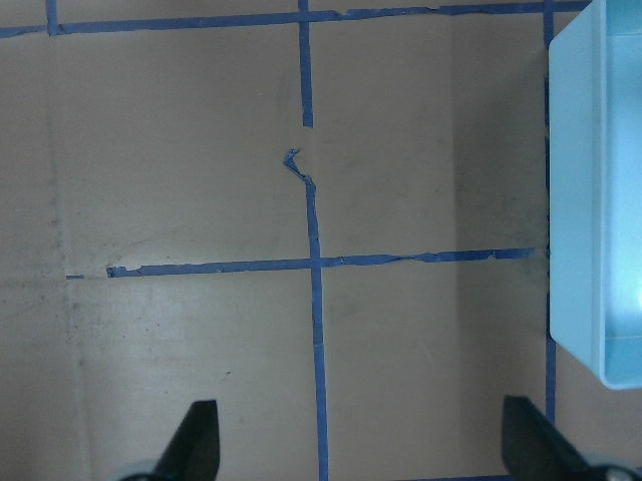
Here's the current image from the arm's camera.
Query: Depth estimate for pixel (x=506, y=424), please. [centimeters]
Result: 14cm.
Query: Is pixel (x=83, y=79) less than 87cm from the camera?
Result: yes
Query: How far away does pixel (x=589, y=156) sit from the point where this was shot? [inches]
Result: It's about 15in away.
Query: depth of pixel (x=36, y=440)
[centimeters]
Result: 49cm.
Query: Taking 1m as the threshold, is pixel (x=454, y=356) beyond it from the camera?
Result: no
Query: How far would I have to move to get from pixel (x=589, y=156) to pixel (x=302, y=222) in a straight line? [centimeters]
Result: It comes to 26cm.
